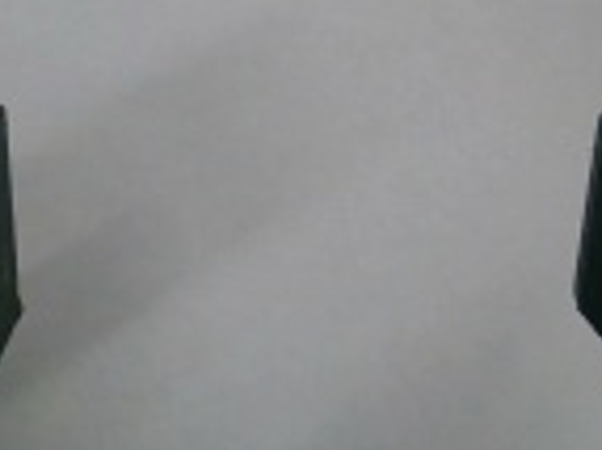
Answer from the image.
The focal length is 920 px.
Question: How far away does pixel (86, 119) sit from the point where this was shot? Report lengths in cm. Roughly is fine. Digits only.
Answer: 15

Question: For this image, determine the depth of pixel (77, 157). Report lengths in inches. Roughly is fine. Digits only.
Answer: 6

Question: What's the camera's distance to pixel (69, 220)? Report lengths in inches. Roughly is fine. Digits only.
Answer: 6

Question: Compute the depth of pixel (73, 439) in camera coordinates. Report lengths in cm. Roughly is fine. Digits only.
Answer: 13

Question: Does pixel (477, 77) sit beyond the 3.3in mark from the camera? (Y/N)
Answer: Y

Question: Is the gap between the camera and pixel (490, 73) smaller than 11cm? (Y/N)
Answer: N

